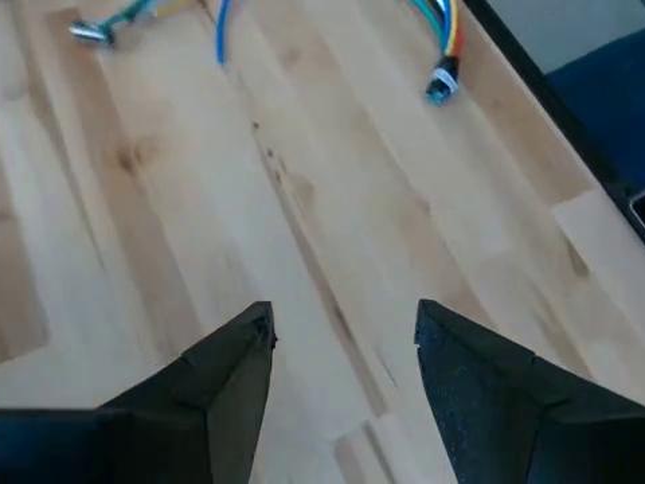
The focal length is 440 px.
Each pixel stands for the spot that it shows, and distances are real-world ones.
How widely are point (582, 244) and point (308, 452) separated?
243mm

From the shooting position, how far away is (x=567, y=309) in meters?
0.304

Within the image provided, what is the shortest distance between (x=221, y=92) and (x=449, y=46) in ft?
0.623

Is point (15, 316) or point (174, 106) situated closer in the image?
point (15, 316)

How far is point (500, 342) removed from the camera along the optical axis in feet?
0.270

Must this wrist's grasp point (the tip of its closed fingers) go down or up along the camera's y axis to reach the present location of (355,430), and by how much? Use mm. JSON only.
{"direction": "down", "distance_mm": 95}

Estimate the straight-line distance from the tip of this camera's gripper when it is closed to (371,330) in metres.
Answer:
0.182

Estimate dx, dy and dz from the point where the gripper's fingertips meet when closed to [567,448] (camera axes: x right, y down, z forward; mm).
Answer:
(24, 6, -55)

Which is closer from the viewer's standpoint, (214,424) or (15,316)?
(214,424)

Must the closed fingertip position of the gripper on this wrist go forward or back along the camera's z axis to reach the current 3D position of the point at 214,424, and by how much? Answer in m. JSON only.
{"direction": "back", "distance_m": 0.050}

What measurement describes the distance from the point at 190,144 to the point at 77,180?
8.3 centimetres

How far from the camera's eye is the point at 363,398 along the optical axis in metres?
0.271

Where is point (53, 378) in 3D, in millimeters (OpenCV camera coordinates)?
(-164, 83, 257)

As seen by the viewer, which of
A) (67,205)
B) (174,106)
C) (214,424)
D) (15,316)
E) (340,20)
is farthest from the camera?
(340,20)

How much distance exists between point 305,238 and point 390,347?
9.2 centimetres

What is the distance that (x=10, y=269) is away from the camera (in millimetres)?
276

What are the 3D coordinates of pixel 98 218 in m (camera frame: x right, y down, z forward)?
(-0.154, -0.016, 0.295)

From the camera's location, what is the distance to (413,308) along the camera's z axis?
294 millimetres

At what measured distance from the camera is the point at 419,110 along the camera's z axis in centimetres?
35.1

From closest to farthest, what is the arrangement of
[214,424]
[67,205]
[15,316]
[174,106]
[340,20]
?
[214,424]
[15,316]
[67,205]
[174,106]
[340,20]

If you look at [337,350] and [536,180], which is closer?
[337,350]

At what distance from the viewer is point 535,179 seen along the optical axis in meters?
0.338

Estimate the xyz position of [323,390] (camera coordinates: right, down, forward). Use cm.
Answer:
(0.0, 9.2, 27.0)

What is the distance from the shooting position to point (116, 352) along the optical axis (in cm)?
26.6

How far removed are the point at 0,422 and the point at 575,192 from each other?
0.379m

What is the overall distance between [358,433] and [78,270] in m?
0.207

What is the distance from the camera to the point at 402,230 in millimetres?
313
